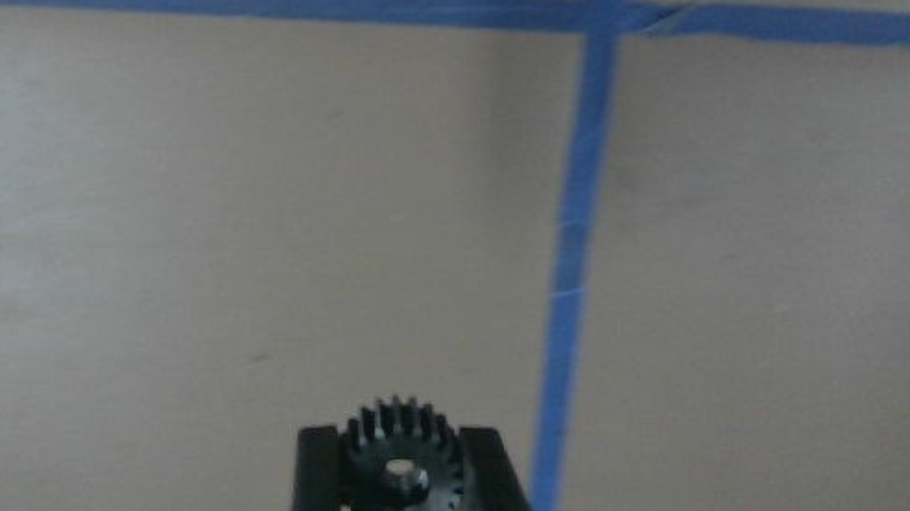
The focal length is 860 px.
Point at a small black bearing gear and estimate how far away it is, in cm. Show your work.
Position in the image: (401, 451)
Edges: (344, 469), (461, 463)
Size in the image = sqrt((461 - 344)^2 + (469 - 463)^2) = 117 px
Actual size ≈ 1.9 cm
Depth = focal length * actual size / size in the image = 860 * 1.9 / 117 = 14.0 cm
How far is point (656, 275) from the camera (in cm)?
26.2
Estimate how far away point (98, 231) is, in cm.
25.0
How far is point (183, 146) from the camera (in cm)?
24.3
